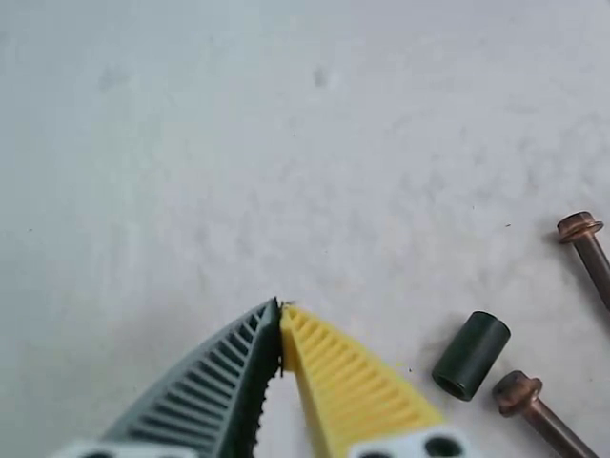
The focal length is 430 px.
the sleeve @ column 470, row 353 max extent - 3.8 centimeters.
viewer distance to the sleeve @ column 470, row 353 - 17.7 centimeters.
